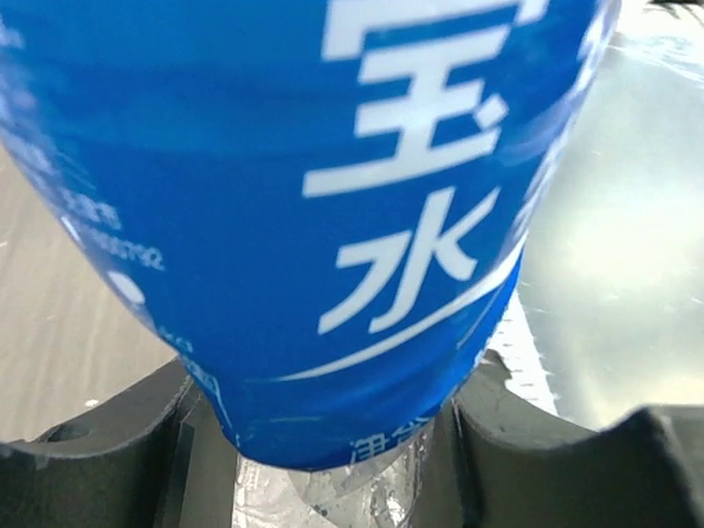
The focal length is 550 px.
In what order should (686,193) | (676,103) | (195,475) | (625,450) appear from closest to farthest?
(625,450) → (195,475) → (686,193) → (676,103)

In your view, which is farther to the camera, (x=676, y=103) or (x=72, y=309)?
(x=676, y=103)

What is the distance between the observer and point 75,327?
39.2cm

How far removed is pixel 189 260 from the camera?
5.6 cm

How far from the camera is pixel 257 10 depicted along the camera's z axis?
4.0cm

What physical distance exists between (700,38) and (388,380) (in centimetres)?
91.6

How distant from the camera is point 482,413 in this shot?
0.084m

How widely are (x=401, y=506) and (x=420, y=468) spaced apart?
21 mm

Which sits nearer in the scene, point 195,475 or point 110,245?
point 110,245

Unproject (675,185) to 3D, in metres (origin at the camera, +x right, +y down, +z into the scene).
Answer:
(0.327, -0.079, 0.558)

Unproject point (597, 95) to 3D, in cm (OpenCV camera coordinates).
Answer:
(29.1, -20.0, 65.1)

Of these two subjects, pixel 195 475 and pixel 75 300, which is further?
pixel 75 300

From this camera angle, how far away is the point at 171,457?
74 mm

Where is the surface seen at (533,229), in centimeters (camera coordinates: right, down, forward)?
(16.5, -3.1, 50.0)

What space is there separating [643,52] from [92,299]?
73.8 centimetres

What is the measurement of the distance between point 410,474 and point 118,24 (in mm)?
104

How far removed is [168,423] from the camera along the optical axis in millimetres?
78

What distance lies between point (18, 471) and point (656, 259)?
538 millimetres

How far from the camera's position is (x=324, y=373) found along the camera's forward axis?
71 millimetres

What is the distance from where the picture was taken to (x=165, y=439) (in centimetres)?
7.2

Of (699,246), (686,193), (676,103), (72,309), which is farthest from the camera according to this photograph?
(676,103)

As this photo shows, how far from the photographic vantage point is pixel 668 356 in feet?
1.397

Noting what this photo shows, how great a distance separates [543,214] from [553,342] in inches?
5.53
